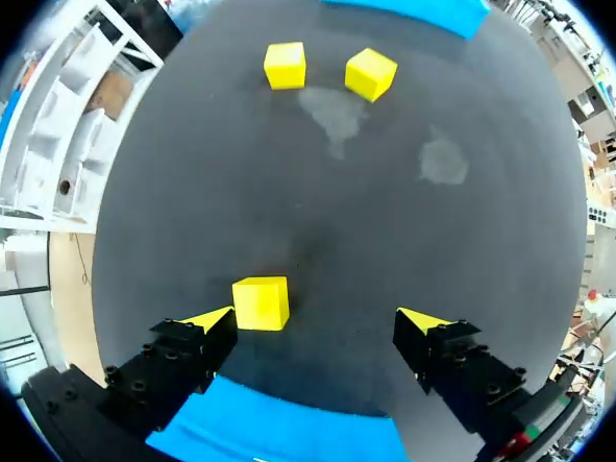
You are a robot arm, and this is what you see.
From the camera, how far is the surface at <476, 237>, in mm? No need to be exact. 144
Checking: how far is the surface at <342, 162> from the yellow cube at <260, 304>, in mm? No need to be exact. 114
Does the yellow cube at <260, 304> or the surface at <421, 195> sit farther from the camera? surface at <421, 195>
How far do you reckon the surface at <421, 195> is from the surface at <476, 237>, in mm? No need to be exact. 63
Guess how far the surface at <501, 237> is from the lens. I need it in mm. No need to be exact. 141
